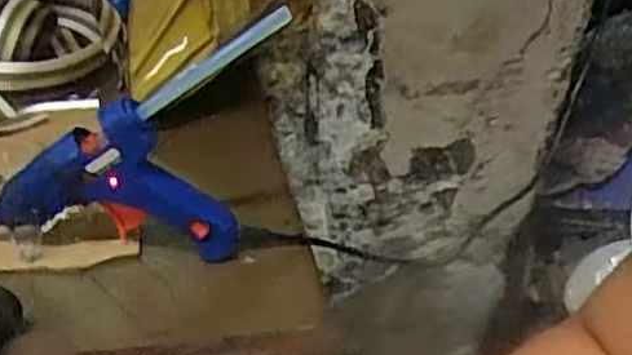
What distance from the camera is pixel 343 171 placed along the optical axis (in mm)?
615

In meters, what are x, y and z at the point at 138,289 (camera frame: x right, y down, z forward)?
(-0.095, 0.061, 0.435)

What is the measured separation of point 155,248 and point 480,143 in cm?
26.7

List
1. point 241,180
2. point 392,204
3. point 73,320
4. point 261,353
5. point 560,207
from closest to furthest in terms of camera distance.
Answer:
point 261,353 < point 73,320 < point 241,180 < point 392,204 < point 560,207

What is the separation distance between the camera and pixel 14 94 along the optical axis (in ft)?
1.846

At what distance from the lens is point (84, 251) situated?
1.489ft

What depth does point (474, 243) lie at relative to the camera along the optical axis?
2.205 ft

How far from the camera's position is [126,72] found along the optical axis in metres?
0.638

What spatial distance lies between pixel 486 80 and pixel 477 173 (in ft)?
0.257

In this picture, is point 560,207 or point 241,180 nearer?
point 241,180

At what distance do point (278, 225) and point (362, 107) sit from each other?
13.7 centimetres

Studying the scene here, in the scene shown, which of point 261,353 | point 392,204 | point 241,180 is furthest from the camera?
point 392,204

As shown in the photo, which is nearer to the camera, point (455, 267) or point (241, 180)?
point (241, 180)

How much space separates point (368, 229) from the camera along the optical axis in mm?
644

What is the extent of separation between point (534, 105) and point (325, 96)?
147 millimetres

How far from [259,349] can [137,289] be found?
0.091 meters

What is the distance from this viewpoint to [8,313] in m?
0.385

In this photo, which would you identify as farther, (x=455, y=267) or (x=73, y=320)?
(x=455, y=267)

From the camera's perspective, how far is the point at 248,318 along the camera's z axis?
17.50 inches

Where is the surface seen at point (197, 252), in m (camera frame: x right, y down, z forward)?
(-0.066, 0.042, 0.453)

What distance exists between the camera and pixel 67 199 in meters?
0.424

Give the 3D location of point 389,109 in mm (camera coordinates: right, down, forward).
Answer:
(50, -47, 582)

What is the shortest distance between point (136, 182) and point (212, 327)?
0.087 meters
